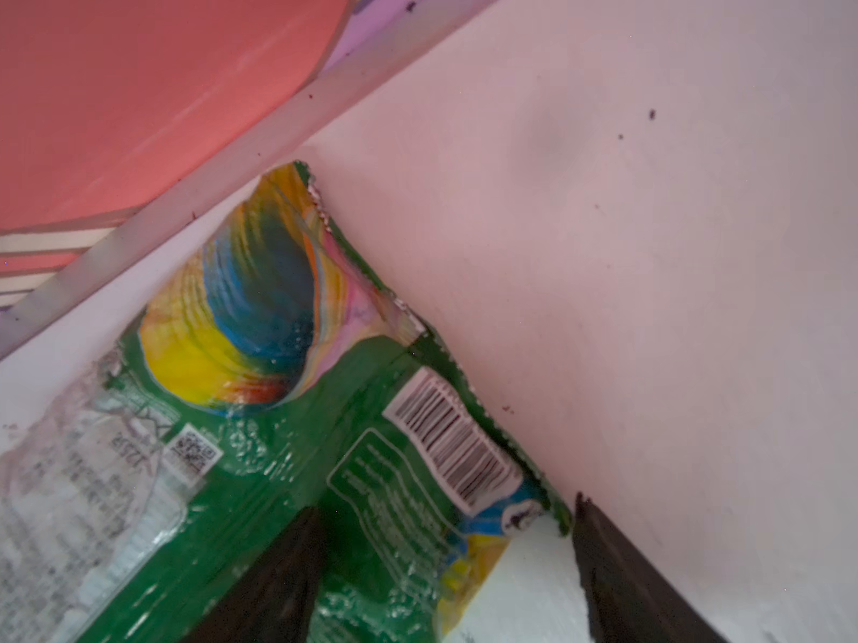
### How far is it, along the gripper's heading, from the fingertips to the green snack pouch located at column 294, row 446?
That'd be 0.5 cm.

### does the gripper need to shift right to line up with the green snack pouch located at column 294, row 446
no

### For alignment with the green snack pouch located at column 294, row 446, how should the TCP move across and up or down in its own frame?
The gripper should go 3.9 cm to the left and 2.1 cm up.

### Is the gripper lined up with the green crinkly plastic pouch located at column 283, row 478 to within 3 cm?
no

